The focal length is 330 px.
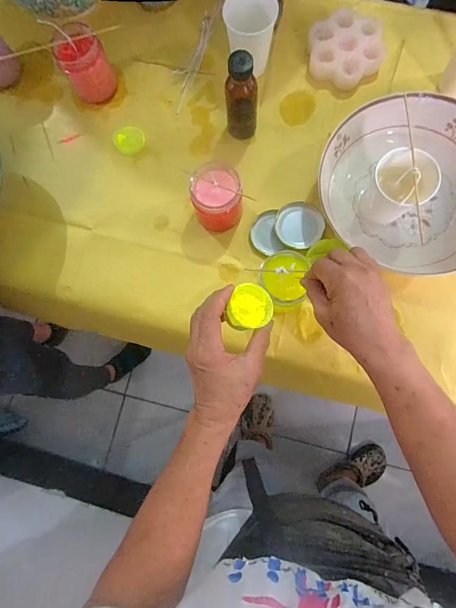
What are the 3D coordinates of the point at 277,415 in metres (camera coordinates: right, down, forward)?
(0.157, 0.353, 1.051)

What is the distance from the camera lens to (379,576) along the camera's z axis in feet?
1.161

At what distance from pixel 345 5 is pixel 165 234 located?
0.432m

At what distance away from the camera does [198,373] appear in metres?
0.324

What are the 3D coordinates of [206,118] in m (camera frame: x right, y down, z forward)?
(-0.033, -0.282, 0.505)

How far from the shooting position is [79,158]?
50.2cm

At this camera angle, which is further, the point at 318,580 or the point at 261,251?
the point at 261,251

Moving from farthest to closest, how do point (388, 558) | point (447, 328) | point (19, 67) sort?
point (19, 67) > point (447, 328) > point (388, 558)

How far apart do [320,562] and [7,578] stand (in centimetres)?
63.0

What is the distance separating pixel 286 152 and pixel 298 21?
7.73 inches

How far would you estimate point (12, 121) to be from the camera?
0.504m

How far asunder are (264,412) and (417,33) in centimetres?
93.9

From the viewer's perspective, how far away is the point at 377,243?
46.2cm

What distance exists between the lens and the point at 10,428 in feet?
3.293

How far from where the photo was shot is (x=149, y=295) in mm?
475

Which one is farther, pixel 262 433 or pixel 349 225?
pixel 262 433

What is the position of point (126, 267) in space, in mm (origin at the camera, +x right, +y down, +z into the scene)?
(-148, -54, 483)

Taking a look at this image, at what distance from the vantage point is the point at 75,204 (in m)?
0.497

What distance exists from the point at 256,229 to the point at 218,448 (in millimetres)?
301

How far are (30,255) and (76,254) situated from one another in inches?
2.46

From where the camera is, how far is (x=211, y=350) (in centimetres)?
31.9

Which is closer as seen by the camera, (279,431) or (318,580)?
(318,580)

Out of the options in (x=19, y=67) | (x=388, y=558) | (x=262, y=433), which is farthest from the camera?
(x=262, y=433)
